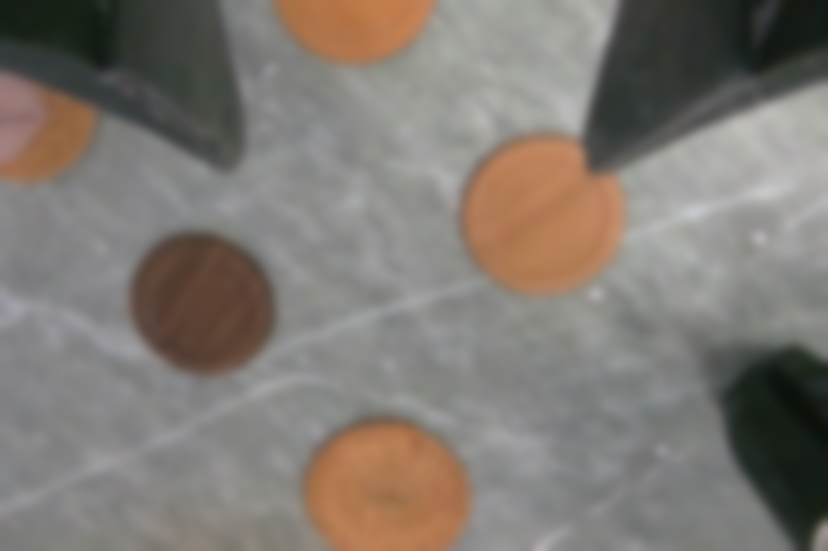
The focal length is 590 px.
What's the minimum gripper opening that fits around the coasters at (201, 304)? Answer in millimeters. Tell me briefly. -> Probably around 90mm.
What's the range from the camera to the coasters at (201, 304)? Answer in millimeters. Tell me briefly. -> I'd say 357mm.
